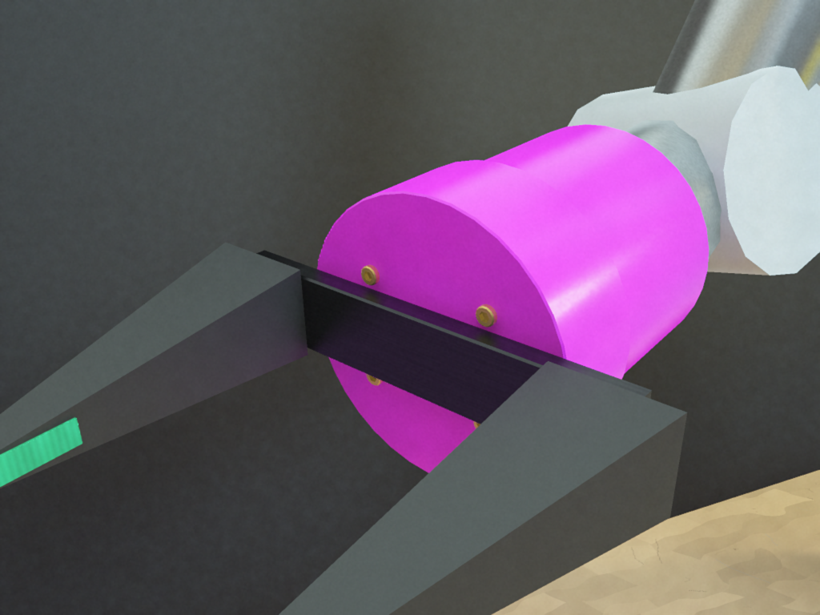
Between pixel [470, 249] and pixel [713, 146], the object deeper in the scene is pixel [713, 146].
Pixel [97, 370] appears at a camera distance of 7 in.
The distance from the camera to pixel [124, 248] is 16 in.
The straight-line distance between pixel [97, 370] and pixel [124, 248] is 10 in.
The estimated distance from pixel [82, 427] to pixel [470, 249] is 3 in.
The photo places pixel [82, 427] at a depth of 7 in.
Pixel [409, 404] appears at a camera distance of 8 in.
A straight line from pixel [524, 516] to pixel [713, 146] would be 7 in long.
